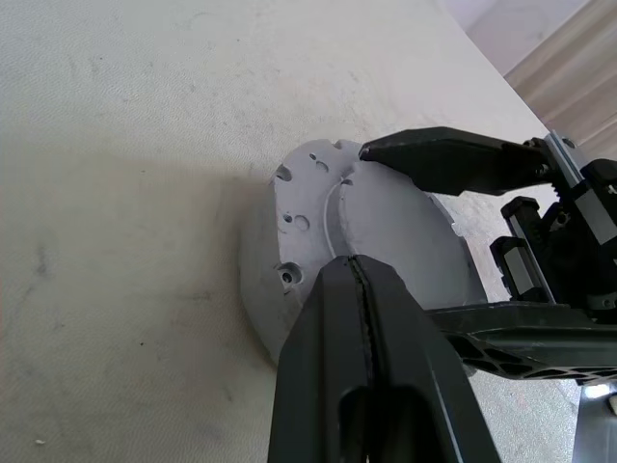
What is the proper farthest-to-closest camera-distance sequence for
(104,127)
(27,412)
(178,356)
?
(104,127) → (178,356) → (27,412)

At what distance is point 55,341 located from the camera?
3.41 inches

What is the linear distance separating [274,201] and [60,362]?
0.065 meters

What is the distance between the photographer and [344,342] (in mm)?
63

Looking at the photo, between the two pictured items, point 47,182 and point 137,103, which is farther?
point 137,103

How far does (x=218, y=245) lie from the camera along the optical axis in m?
0.123

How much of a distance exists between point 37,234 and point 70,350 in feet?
0.103

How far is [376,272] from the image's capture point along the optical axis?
89 millimetres

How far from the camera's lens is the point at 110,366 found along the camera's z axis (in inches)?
3.54

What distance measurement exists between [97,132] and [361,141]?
0.132 metres

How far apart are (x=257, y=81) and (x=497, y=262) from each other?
0.443ft

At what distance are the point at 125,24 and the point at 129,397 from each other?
142 mm

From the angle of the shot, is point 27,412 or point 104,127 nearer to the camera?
point 27,412

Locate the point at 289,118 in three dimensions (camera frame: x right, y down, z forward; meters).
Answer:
(-0.010, -0.055, 0.182)

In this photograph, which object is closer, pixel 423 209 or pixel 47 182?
pixel 47 182

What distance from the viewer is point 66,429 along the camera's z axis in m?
0.080

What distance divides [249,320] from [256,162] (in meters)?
0.067

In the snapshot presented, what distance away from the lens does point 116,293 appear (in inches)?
3.90

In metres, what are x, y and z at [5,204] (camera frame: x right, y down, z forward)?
(-0.077, -0.007, 0.095)

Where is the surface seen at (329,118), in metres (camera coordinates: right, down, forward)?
(0.009, -0.061, 0.203)

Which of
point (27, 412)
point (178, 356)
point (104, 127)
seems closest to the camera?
point (27, 412)

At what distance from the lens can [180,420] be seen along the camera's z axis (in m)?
0.092

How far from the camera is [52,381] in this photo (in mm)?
83
